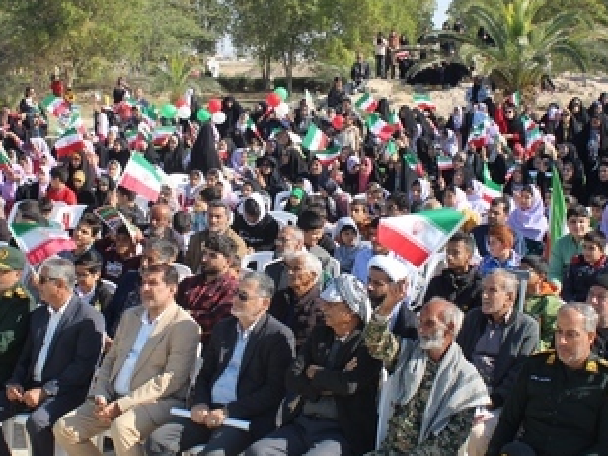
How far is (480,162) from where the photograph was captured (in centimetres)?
1575

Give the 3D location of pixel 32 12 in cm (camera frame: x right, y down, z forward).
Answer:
(-830, -658, 3669)

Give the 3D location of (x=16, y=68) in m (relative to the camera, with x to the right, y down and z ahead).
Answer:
(-9.17, -5.10, 38.37)

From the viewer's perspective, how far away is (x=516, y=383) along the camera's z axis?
5.52 metres

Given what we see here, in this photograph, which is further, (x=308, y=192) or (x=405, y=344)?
(x=308, y=192)

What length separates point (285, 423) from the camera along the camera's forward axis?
631 cm

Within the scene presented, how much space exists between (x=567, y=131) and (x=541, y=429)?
12.4m

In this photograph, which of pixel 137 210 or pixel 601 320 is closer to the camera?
pixel 601 320

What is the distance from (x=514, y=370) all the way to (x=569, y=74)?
22.0 meters

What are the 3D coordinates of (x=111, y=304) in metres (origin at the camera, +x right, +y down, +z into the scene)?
(-1.32, 0.53, 8.35)

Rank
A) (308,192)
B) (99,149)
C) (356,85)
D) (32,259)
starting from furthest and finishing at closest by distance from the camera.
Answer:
(356,85) > (99,149) > (308,192) > (32,259)

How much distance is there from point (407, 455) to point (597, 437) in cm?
90

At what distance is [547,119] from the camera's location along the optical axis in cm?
1858

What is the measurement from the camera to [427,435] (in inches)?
225

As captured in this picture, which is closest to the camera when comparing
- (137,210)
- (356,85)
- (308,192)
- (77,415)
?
(77,415)

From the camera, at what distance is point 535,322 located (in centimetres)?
636

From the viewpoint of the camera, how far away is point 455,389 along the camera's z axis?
5.71 metres

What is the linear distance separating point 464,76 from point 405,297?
67.0 ft

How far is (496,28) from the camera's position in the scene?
24421 millimetres

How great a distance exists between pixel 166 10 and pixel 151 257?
114 ft

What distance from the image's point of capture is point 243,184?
540 inches

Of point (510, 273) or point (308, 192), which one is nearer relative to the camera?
point (510, 273)

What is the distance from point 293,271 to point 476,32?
19725mm
